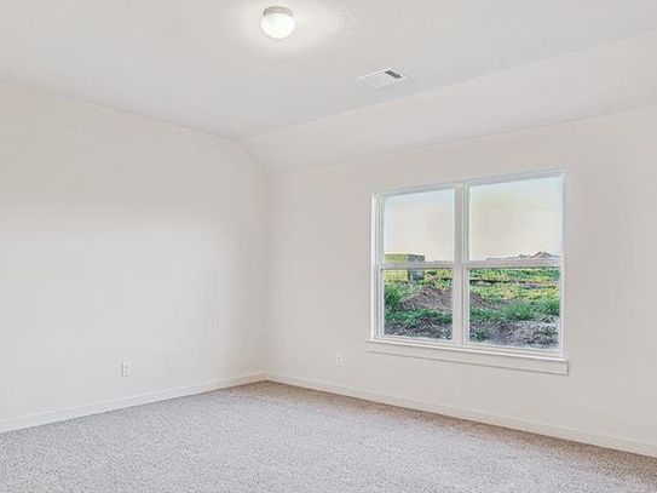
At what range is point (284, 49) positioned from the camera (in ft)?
11.4

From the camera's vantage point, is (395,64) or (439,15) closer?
(439,15)

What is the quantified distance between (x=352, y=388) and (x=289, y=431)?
53.9 inches

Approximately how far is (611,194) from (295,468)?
2.83 m

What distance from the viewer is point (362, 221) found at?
532 cm

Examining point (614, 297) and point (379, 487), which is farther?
point (614, 297)

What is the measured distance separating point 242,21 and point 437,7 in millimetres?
1052

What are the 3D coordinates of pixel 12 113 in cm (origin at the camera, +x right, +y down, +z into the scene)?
(-236, -99, 407)

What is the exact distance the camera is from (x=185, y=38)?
3.32m

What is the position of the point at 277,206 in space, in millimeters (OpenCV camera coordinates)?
(-562, -426, 6011)

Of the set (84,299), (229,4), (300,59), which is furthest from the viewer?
(84,299)

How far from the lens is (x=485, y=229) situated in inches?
180

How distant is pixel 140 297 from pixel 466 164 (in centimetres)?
306

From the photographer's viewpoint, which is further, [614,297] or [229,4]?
[614,297]

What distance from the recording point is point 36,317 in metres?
4.15

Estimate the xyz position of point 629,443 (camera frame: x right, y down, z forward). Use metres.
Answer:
(2.04, 1.34, 3.68)

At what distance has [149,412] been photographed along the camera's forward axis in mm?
4479

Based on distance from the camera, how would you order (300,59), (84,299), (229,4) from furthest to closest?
(84,299)
(300,59)
(229,4)

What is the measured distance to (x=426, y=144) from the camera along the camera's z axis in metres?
4.86

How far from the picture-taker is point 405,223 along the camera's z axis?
202 inches

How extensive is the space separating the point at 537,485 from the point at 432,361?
69.2 inches

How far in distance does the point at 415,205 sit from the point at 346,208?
717 mm

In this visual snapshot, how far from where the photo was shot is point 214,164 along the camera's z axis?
5560 millimetres
